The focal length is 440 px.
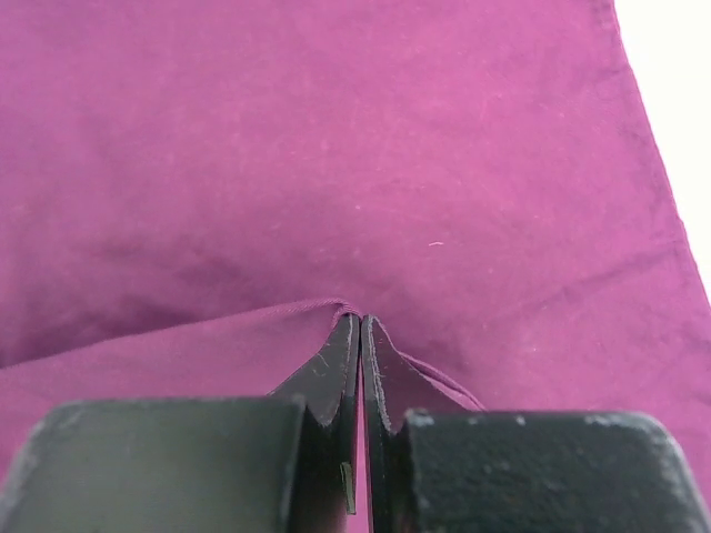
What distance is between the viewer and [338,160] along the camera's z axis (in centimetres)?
28.2

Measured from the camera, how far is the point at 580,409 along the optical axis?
0.33 meters

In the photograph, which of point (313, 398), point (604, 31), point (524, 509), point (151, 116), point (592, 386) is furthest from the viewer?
point (592, 386)

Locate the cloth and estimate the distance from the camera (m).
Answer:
[222, 344], 0.286 m

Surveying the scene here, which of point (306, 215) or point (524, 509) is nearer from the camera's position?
point (524, 509)

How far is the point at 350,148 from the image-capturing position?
0.925 ft

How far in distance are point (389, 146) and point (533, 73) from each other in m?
0.11

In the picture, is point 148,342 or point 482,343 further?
point 482,343

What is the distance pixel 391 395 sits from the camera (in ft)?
0.27

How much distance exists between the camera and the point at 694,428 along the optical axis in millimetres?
340

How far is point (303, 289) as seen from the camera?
289 millimetres

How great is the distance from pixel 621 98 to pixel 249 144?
25.4 cm

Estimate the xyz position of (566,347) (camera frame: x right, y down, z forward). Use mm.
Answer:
(148, 54, 318)

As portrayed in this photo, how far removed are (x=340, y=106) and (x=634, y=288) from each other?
0.25m

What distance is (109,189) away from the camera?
268mm

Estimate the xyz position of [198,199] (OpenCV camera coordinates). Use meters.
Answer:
(-0.105, -0.047, 0.275)

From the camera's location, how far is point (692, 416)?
1.110 feet

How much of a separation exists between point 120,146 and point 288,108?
0.345ft
